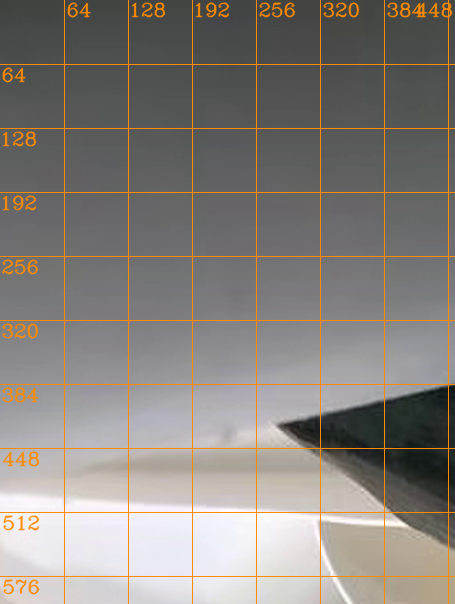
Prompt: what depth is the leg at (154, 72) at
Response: ~47mm.

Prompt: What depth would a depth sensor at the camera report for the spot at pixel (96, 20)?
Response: ~45mm.

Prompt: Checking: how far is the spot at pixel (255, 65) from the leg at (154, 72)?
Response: ~7mm.

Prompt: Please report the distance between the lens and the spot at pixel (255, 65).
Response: ~51mm.

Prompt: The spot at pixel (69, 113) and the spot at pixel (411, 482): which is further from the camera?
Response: The spot at pixel (411, 482).

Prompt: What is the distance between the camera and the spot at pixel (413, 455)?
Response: ~65mm.

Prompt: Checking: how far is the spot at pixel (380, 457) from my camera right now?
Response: ~67mm.

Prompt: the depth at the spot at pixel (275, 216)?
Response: ~54mm.

